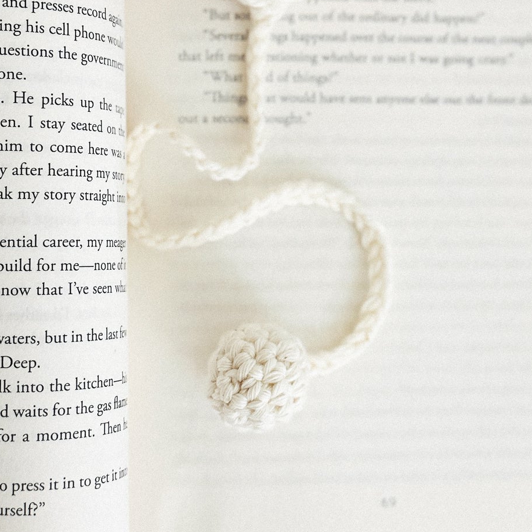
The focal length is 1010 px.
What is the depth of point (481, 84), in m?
0.26
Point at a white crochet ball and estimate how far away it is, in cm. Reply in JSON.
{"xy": [258, 376], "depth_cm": 23.0}
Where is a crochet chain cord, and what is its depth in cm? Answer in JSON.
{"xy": [259, 212], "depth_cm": 24.6}
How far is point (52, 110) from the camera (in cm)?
21.8
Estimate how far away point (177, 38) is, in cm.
24.9
